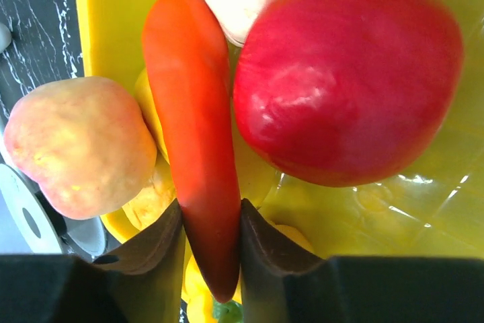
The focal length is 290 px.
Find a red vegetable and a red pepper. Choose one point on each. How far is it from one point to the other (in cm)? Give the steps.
Red vegetable: at (349, 65), depth: about 8.4 cm
Red pepper: at (185, 45), depth: about 11.0 cm
Offset in the image plane: about 5.3 cm
Depth offset = 11.0 - 8.4 = 2.6 cm
Straight-line distance = sqrt(offset in the image plane^2 + depth offset^2) = sqrt(5.3^2 + 2.6^2) = 5.9 cm
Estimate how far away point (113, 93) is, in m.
0.15
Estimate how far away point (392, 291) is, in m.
0.03
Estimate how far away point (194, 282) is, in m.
0.17
